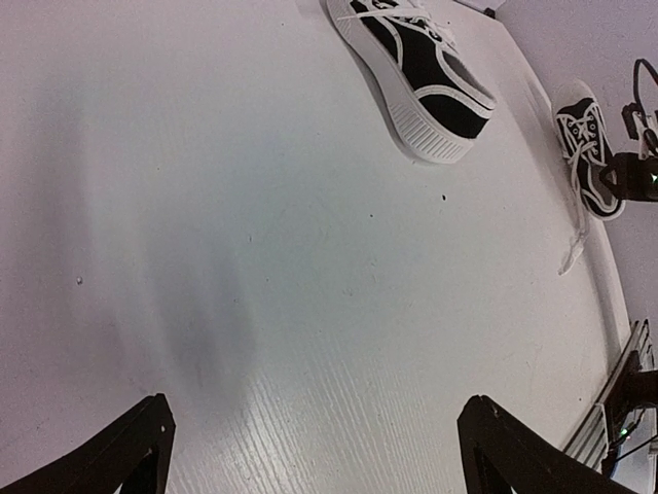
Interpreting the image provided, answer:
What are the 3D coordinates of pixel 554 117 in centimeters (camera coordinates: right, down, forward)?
(41.1, -21.5, 49.3)

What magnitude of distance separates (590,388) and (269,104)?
534mm

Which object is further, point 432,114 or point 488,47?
point 488,47

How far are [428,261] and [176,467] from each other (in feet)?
0.778

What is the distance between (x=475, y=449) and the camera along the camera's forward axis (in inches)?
3.27

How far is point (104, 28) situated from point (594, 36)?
31.28 inches

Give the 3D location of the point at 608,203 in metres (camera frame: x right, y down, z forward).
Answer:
(0.449, -0.058, 0.416)

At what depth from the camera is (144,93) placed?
215 mm

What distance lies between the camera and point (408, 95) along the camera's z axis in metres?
0.278

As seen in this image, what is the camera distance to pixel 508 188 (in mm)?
372

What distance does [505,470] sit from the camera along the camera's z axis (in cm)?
6.7

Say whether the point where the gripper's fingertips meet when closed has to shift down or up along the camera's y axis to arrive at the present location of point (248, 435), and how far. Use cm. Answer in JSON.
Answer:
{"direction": "down", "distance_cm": 6.3}

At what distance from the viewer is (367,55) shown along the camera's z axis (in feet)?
0.999

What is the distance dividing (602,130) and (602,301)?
0.273 meters

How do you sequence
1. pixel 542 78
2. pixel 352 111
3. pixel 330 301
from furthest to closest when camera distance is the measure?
pixel 542 78 > pixel 352 111 > pixel 330 301

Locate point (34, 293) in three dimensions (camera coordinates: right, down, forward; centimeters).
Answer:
(-16.2, 3.0, 15.2)

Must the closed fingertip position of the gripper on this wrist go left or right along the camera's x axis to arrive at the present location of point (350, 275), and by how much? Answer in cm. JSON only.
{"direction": "right", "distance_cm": 2.1}

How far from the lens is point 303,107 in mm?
271

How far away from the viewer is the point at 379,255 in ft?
0.851

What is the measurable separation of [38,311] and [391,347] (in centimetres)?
23.2

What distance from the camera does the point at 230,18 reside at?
0.270 m

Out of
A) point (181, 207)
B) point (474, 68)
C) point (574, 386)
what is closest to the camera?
point (181, 207)

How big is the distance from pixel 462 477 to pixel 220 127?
13.39 inches

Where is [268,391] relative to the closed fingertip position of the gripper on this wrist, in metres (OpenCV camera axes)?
(-0.031, 0.039, 0.102)

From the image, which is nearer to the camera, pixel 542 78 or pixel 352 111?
pixel 352 111

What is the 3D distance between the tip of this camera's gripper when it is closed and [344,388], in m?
0.132

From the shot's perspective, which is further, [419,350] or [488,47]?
[488,47]
